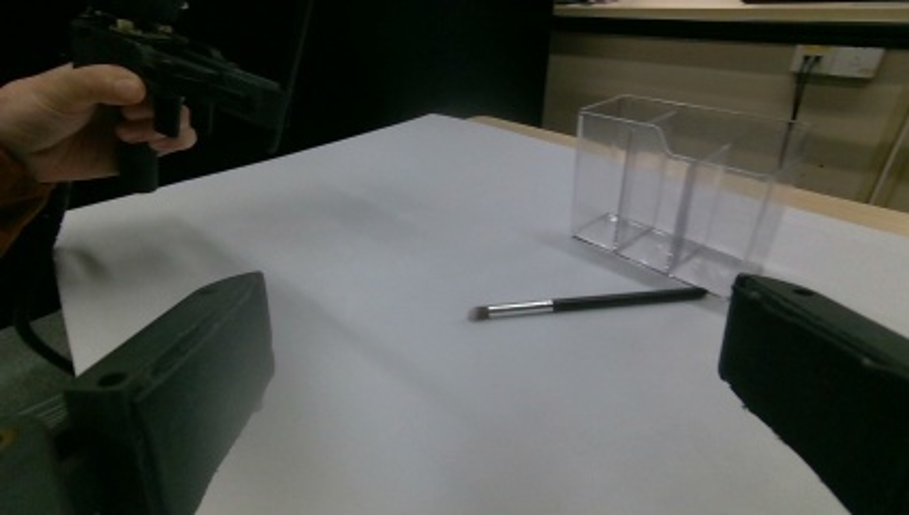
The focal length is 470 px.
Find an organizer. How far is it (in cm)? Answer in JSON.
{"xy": [687, 166], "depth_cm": 27.9}
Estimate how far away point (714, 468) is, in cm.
20.0
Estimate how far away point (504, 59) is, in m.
1.269
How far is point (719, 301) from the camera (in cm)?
29.7
